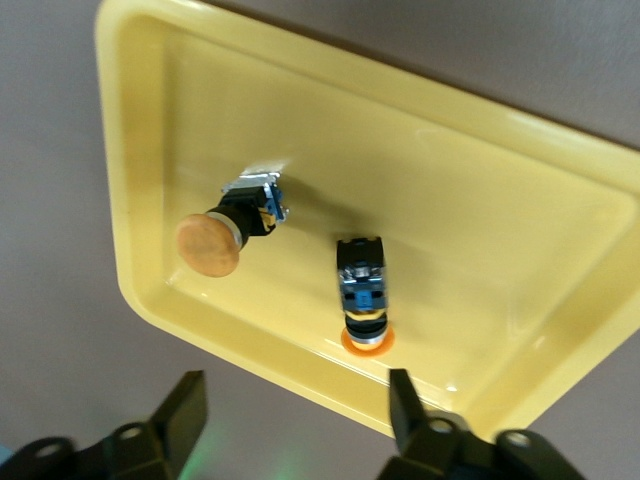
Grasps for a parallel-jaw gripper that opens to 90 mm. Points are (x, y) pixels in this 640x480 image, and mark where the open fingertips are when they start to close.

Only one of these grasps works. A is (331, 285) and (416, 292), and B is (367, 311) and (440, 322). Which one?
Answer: A

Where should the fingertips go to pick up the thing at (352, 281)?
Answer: [[337, 293], [409, 301]]

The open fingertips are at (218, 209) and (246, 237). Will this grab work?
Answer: No

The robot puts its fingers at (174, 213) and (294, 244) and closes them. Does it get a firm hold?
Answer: Yes

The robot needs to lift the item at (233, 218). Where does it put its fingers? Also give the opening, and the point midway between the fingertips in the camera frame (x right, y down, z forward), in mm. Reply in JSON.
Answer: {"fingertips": [[195, 185], [267, 260]], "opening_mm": 61, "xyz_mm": [-54, -11, 230]}

